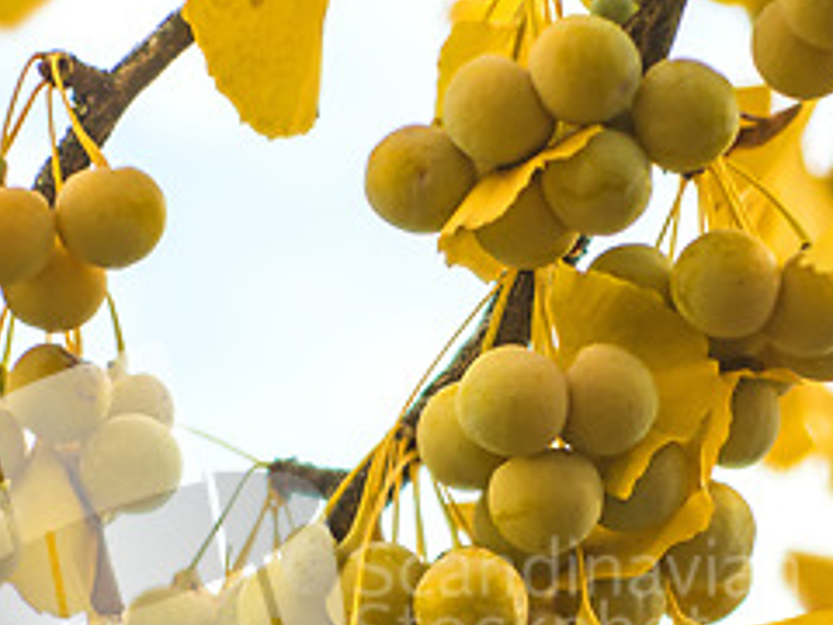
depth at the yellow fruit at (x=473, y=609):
23 inches.
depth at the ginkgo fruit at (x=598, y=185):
23 inches.
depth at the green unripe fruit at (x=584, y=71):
23 inches.
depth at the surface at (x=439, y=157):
24 inches.
